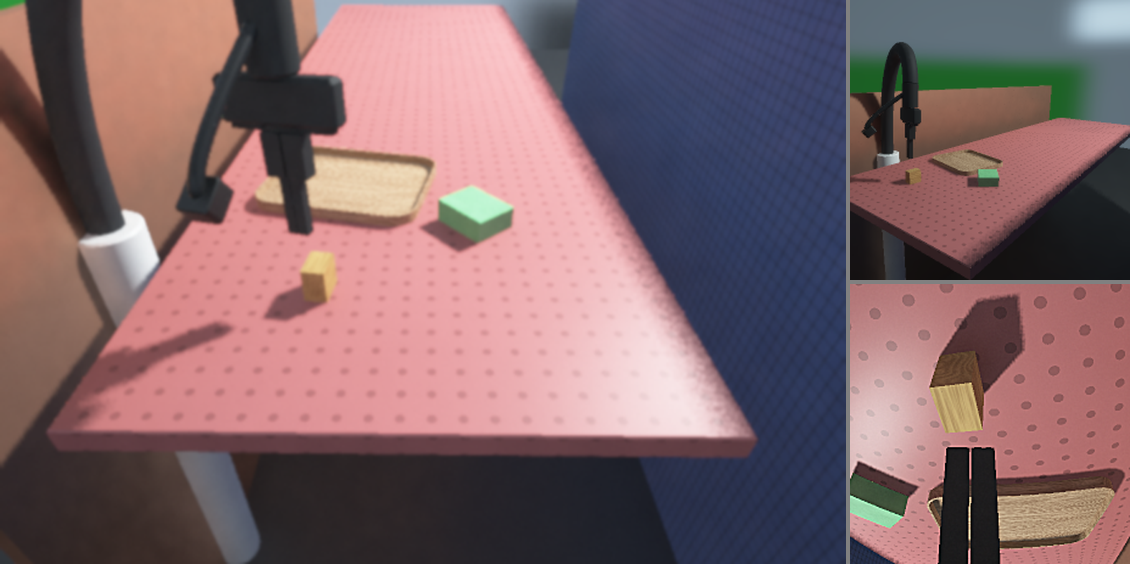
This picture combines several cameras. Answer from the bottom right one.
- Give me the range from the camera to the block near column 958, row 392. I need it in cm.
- roughly 16.0 cm
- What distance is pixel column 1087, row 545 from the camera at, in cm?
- roughly 50.2 cm
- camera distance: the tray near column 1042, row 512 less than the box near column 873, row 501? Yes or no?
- no
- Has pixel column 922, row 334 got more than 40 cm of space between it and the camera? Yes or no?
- no
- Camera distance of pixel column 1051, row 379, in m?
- roughly 0.202 m
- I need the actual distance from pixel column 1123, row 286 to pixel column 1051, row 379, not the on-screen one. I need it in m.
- roughly 0.092 m
